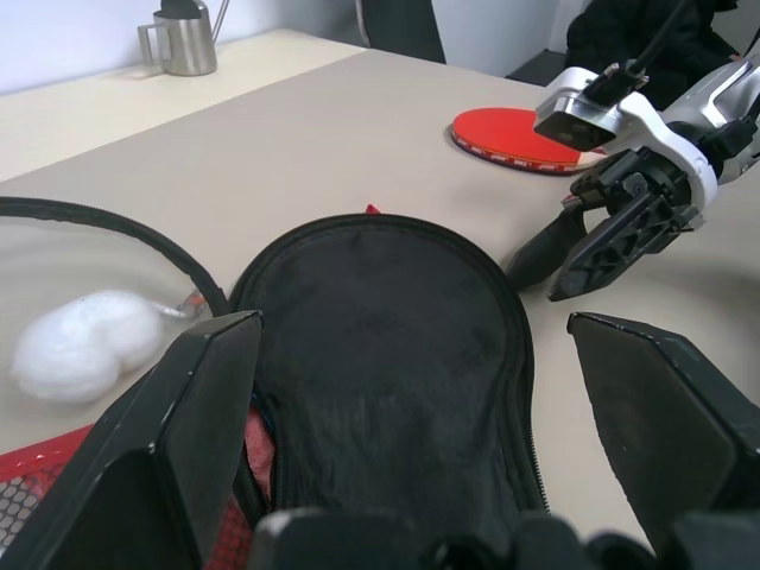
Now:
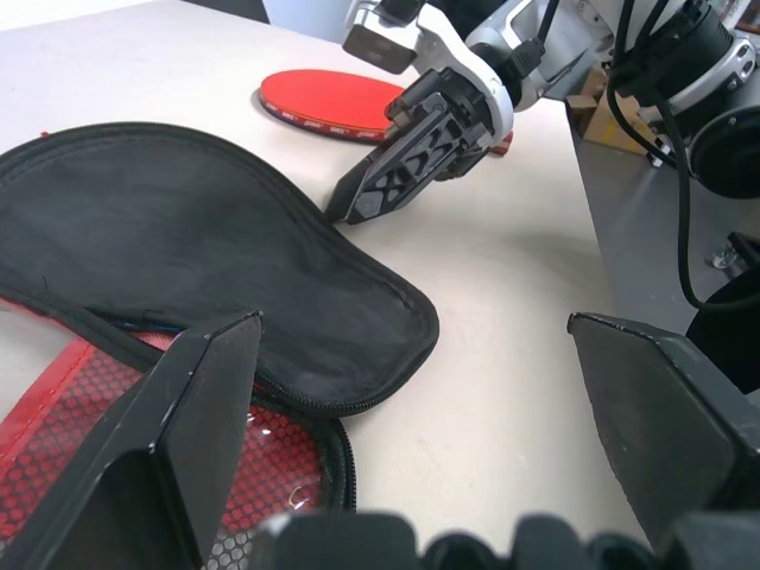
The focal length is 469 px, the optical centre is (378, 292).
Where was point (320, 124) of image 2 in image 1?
[504, 157]
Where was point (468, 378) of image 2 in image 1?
hidden
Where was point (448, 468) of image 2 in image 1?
hidden
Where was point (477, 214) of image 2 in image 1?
[669, 249]
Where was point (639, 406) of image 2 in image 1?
on the gripper
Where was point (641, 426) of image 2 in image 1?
on the gripper
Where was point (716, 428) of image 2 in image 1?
on the gripper
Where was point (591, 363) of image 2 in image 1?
on the gripper
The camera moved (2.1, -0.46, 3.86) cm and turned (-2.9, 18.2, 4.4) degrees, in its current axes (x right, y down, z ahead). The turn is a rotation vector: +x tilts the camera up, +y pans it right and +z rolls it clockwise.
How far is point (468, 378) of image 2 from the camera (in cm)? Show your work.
Same point in image 1: hidden, so can't triangulate
Depth ≈ 24.9 cm
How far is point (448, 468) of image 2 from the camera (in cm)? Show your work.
Same point in image 1: hidden, so can't triangulate
Depth ≈ 20.8 cm
